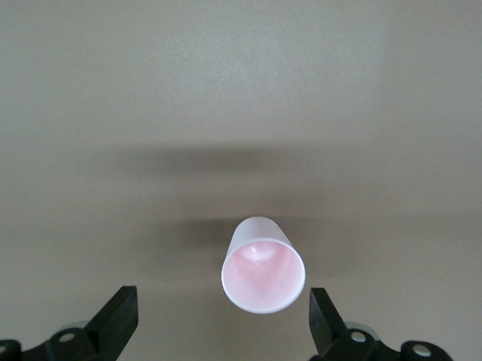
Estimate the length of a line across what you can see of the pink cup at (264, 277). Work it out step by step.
Real size ~ 8.4 cm
Endpoints: (233, 234), (286, 306)
Apparent size = sqrt((286 - 233)**2 + (306 - 234)**2) = 89 px
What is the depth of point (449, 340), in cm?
37.9
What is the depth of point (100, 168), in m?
0.310
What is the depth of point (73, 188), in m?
0.315
